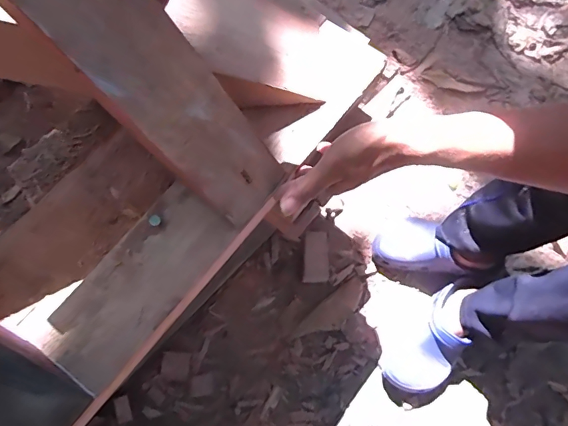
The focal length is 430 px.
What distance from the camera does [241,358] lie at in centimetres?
83.3

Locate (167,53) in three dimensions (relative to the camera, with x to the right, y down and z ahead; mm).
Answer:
(-101, -138, 373)

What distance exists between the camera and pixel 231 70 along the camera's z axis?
0.464 meters

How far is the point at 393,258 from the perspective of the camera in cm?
87.5

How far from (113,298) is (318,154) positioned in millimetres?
271

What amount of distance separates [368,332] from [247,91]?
1.840 ft

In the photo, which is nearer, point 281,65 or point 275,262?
point 281,65

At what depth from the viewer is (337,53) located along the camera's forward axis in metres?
0.557

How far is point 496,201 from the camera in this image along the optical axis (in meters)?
0.749

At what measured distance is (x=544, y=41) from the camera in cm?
110.0

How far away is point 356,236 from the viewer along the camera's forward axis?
93.5 centimetres

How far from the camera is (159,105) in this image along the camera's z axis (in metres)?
0.378

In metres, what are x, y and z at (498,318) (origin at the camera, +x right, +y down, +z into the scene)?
(0.360, 0.176, 0.729)

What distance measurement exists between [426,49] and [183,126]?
2.871 feet

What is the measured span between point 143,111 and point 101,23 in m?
0.073

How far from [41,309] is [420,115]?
864 millimetres

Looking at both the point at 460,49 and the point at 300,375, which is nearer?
the point at 300,375

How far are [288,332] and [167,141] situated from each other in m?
0.562

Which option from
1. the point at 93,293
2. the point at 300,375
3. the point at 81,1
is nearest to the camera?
the point at 81,1

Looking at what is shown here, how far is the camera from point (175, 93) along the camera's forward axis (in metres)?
0.384

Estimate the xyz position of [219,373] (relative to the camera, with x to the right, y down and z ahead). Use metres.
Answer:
(-0.123, 0.306, 0.823)

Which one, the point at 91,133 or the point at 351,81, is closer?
the point at 351,81

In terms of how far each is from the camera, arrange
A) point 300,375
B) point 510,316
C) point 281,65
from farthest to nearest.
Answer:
point 300,375 → point 510,316 → point 281,65
